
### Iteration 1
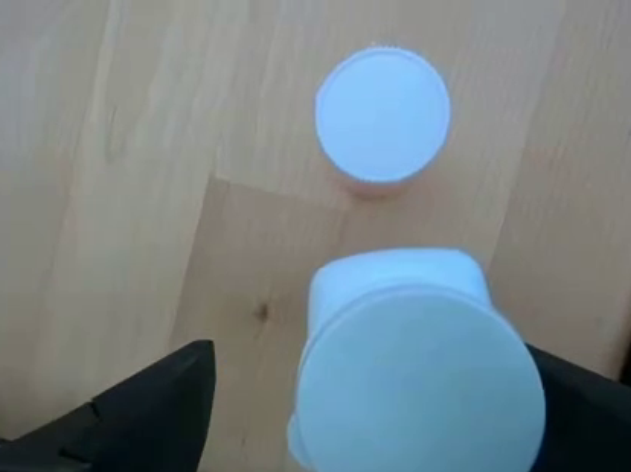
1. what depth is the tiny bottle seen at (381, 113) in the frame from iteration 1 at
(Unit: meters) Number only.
0.095

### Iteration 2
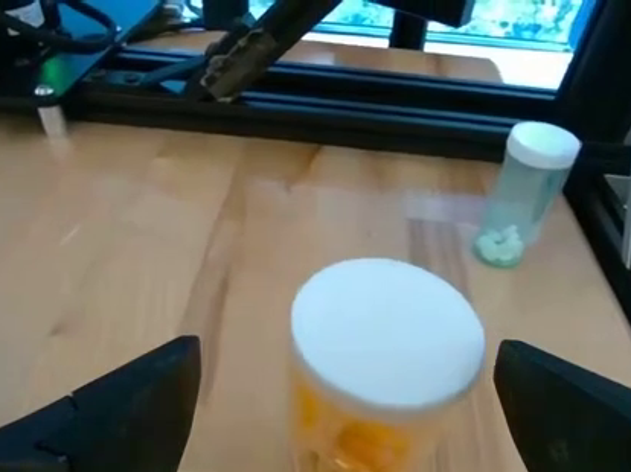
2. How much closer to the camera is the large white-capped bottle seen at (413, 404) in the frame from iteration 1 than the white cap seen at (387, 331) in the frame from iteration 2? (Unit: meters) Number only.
0.040
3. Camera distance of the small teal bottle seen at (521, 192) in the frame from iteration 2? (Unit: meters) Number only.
0.205
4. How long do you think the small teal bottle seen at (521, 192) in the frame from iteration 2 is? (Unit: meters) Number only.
0.066
